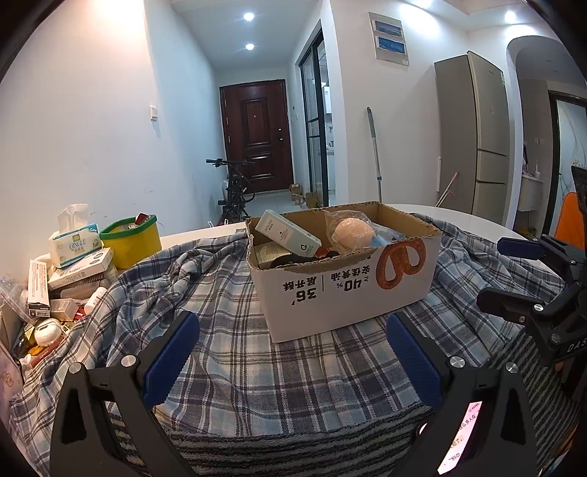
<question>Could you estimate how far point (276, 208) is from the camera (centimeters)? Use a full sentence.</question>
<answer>Looking through the camera, point (276, 208) is about 329.0 cm away.</answer>
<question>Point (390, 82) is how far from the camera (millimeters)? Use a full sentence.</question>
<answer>In this image, the depth of point (390, 82) is roughly 1282 mm.</answer>
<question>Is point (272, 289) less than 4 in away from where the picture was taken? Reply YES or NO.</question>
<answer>NO</answer>
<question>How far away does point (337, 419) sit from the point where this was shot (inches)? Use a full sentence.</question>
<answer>Seen from the camera, point (337, 419) lies at a depth of 5.5 in.</answer>
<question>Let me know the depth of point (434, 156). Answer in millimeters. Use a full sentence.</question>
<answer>The distance between the lens and point (434, 156) is 1587 mm.</answer>
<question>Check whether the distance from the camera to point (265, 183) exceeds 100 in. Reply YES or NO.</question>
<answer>YES</answer>
